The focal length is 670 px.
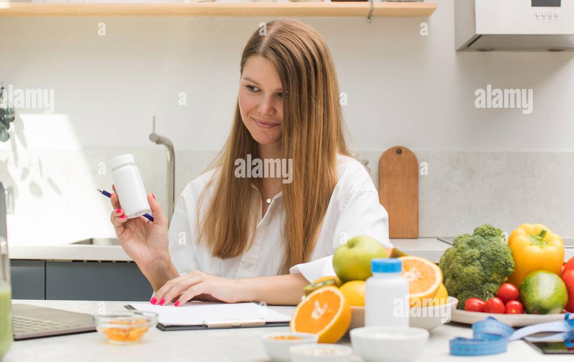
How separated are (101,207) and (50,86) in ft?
2.06

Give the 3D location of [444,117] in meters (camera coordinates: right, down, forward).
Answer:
(0.73, -0.30, 3.17)

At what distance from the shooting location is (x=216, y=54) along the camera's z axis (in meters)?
3.18

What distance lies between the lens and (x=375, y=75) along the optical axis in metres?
3.17

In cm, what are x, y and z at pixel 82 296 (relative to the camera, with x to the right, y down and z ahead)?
(-78, 44, 253)

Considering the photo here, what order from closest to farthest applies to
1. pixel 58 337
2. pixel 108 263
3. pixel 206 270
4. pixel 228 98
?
pixel 58 337, pixel 206 270, pixel 108 263, pixel 228 98

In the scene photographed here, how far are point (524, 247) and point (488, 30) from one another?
1.81 meters

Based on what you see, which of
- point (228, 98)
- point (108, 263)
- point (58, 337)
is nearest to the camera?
point (58, 337)

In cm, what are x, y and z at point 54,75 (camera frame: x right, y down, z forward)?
(-111, -50, 319)

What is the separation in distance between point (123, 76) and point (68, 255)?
3.36ft

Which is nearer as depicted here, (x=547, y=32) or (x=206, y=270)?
(x=206, y=270)

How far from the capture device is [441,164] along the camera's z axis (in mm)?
3152

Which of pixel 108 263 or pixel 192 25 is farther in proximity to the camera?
pixel 192 25

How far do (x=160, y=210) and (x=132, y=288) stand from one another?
1007 mm

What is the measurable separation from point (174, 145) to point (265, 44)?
150 cm

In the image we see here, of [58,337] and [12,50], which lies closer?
[58,337]

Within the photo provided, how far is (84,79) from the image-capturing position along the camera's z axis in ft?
10.5

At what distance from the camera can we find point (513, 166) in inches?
125

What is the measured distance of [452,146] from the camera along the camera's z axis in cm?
317

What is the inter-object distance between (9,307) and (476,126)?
8.63 ft

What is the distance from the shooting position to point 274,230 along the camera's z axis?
1.84 metres

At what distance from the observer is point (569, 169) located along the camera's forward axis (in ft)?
10.4

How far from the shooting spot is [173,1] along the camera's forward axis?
320 centimetres
